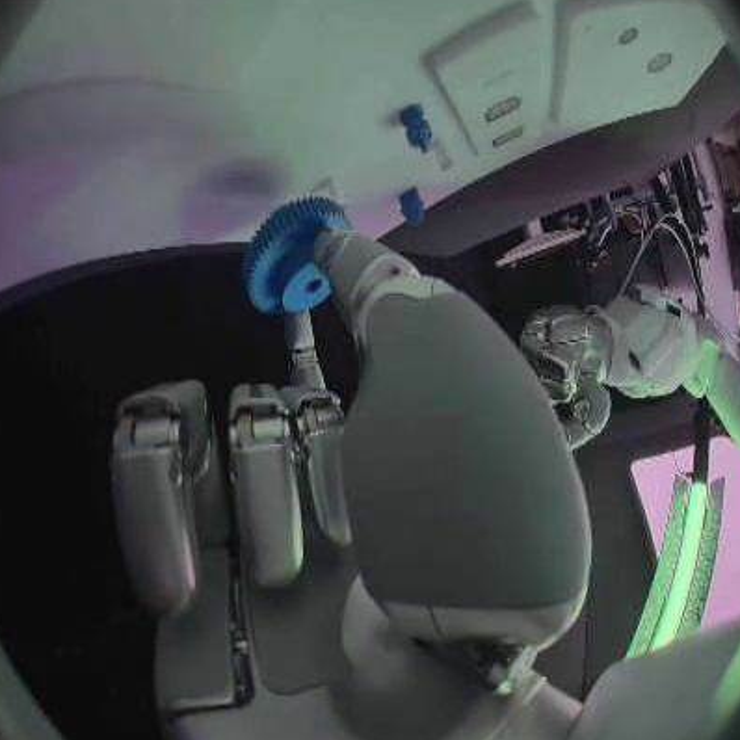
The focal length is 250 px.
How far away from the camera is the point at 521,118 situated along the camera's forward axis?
115mm

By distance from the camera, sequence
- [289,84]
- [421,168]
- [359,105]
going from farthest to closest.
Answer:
[421,168], [359,105], [289,84]

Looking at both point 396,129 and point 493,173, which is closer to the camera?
point 396,129

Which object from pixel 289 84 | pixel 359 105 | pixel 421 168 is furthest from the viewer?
pixel 421 168

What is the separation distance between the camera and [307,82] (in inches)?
2.86

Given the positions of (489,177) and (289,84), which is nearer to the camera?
(289,84)

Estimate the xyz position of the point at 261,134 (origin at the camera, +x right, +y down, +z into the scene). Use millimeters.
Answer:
(-49, -85, 88)

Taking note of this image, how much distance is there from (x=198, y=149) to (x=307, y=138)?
54 mm

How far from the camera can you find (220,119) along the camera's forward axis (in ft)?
0.229

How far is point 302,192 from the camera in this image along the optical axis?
0.149 m

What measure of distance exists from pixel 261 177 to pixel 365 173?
74 millimetres

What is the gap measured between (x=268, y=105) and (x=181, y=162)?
4.4 centimetres

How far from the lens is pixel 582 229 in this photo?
1001 mm

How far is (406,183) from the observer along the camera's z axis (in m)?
0.188

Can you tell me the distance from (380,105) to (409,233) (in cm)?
24.9

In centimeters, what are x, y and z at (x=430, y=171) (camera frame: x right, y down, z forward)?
(5.1, -13.2, 18.2)

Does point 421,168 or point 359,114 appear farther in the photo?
point 421,168

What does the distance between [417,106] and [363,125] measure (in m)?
0.031

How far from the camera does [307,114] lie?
8.9 cm

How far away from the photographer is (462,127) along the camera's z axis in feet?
0.419

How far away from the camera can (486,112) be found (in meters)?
0.108

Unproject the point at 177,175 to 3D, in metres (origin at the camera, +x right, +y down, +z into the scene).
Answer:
(-0.089, -0.072, 0.082)

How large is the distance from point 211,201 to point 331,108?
0.079 m
